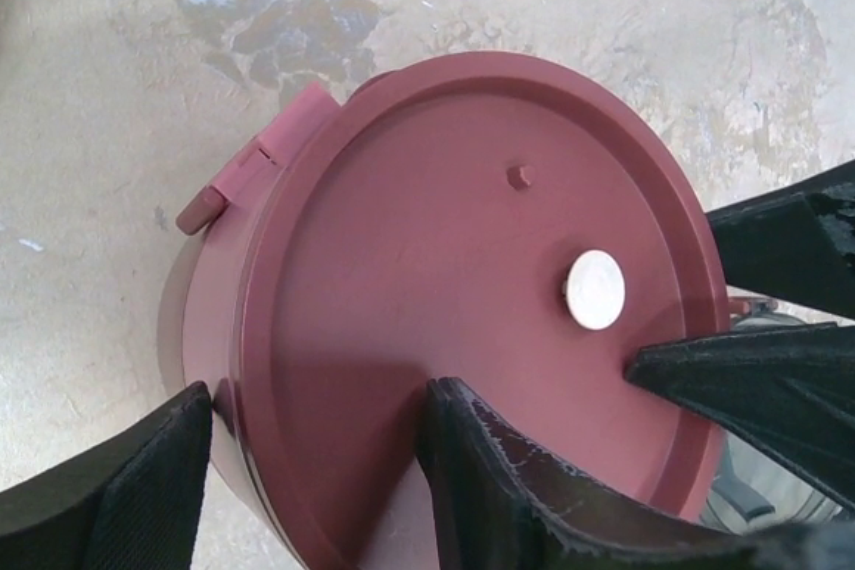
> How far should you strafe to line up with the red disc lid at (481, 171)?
right by 37 millimeters
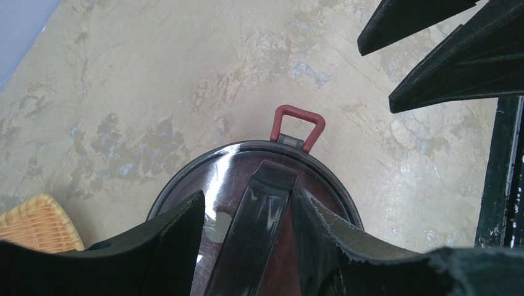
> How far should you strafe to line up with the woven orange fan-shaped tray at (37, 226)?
left by 277 millimeters
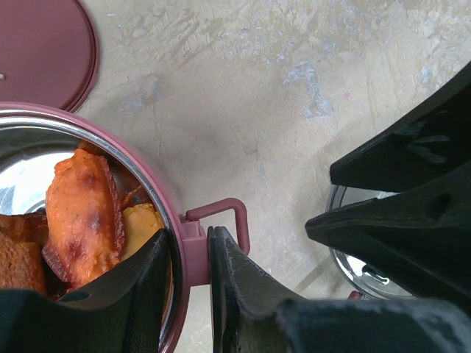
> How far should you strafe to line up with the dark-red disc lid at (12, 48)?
left by 161 millimeters
